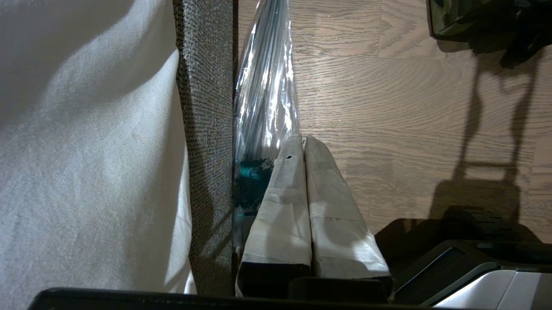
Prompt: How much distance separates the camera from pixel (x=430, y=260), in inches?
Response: Estimated at 14.4 in.

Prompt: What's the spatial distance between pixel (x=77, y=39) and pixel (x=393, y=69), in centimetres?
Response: Best guess: 52.4 cm.

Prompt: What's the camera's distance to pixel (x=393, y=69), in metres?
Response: That's 0.521 m.

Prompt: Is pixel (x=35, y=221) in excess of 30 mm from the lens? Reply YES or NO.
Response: YES

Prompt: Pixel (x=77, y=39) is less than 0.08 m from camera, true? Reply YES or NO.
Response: NO

